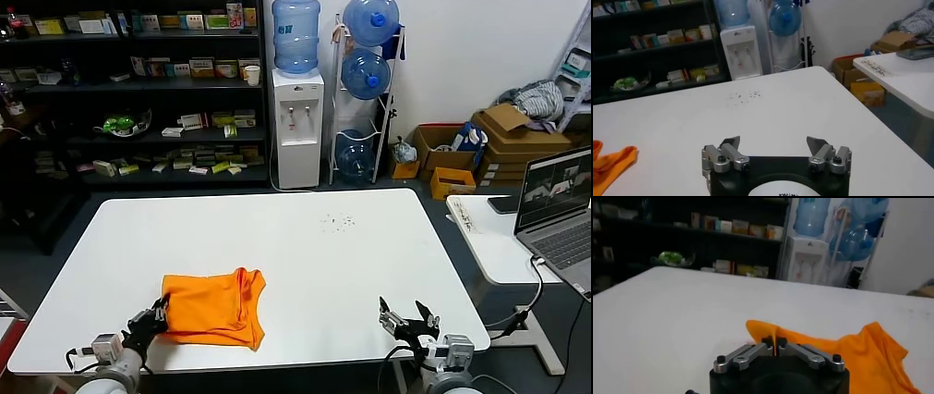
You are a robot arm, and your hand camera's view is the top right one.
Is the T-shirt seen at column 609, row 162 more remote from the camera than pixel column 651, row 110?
No

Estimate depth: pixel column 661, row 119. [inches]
I'd say 21.9 in.

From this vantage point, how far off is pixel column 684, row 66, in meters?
Around 1.904 m.

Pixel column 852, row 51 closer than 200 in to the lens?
Yes

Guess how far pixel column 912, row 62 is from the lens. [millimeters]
I'd say 533 mm.

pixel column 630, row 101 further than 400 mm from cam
Yes

